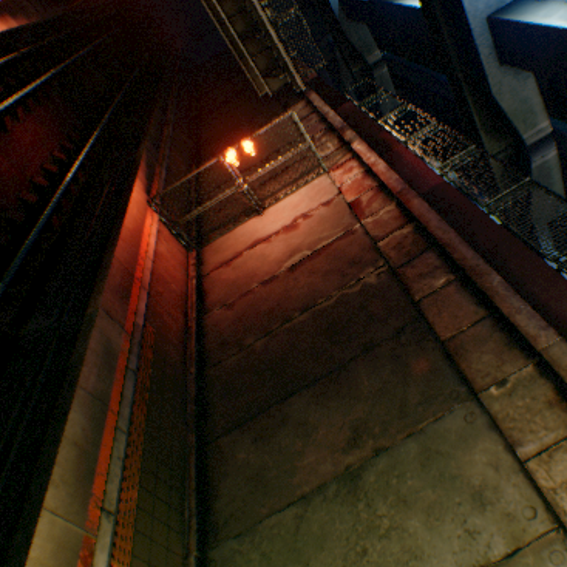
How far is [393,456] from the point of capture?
6982mm

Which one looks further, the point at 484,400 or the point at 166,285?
the point at 166,285

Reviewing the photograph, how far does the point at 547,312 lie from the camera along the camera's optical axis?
734cm

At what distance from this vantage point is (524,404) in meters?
6.32

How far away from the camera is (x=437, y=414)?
7.01m

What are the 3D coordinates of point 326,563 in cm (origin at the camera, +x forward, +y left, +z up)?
(645, -59, -361)

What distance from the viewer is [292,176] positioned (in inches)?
643

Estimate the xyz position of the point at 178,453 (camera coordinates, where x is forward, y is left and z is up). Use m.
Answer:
(8.94, 1.75, -2.93)

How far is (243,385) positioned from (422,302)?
388 centimetres

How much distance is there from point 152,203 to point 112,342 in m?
6.92

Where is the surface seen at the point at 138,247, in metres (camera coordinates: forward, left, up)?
(12.36, 3.37, 0.86)

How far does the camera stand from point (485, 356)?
720cm

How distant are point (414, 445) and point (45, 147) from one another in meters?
12.3

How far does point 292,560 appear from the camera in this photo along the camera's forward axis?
677cm

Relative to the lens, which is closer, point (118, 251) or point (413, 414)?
point (413, 414)

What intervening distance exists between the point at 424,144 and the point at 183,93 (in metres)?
20.5

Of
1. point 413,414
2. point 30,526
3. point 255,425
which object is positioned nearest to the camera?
point 30,526

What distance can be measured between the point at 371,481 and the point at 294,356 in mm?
3317

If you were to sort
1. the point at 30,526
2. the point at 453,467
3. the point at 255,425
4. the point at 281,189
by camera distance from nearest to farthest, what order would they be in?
the point at 30,526 < the point at 453,467 < the point at 255,425 < the point at 281,189

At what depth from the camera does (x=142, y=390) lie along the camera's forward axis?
29.6 ft

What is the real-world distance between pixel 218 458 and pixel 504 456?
493cm

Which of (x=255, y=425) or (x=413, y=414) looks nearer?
(x=413, y=414)

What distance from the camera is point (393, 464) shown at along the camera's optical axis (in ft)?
22.6
